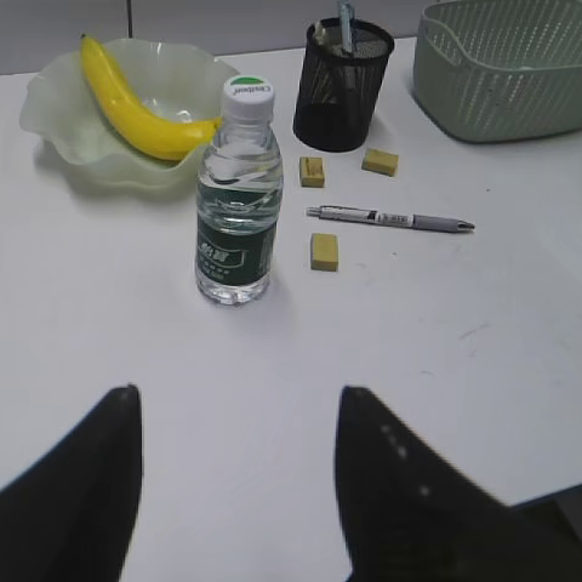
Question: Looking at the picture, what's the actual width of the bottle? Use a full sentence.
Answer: The breadth of the bottle is about 5.6 centimetres.

